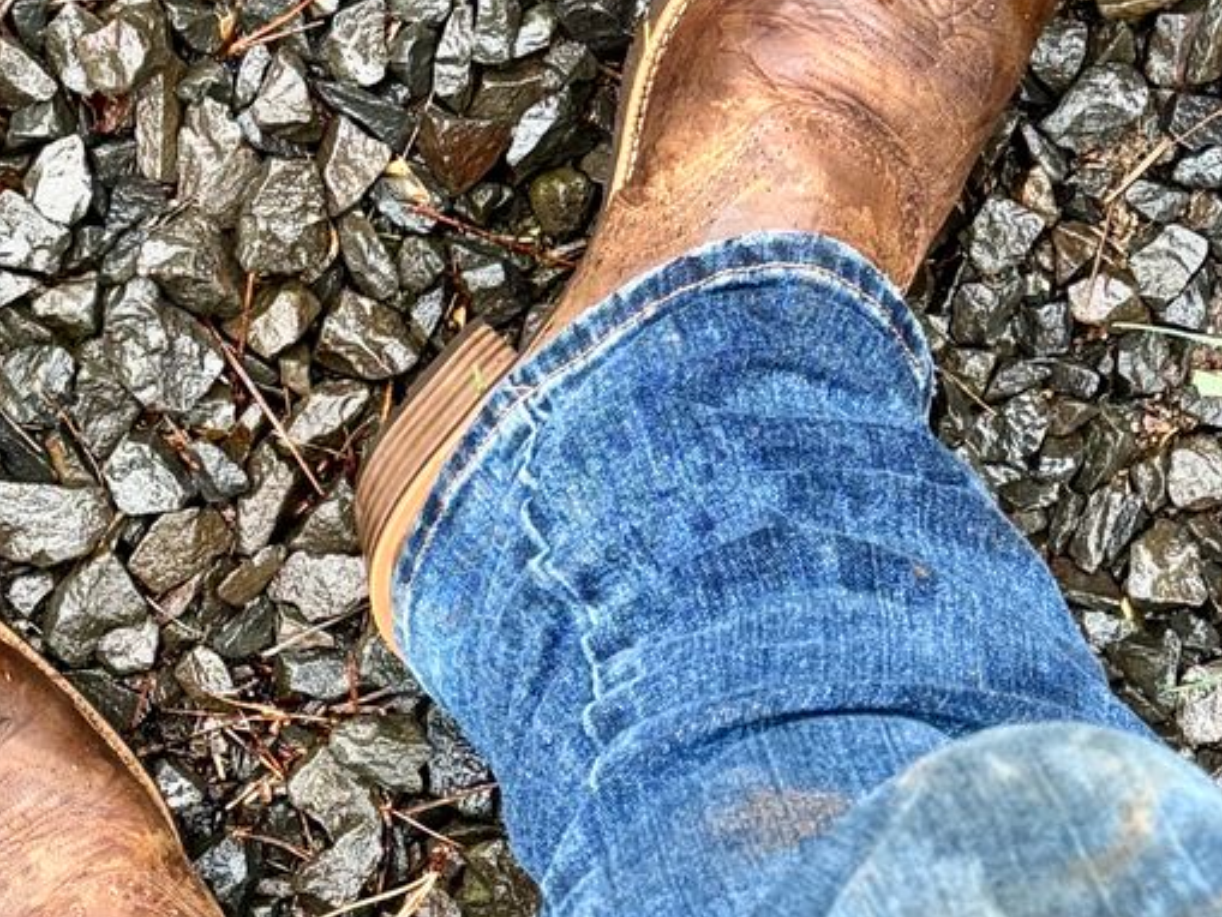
The boot heel @ column 421, row 454 — how long is it in inches? Format: JSON
Answer:
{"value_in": 3.6}
From the jean cuff @ column 637, row 320, how far is the brown leather cowboy boot @ column 817, row 58 in inches? Format: JSON
Answer:
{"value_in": 3.7}
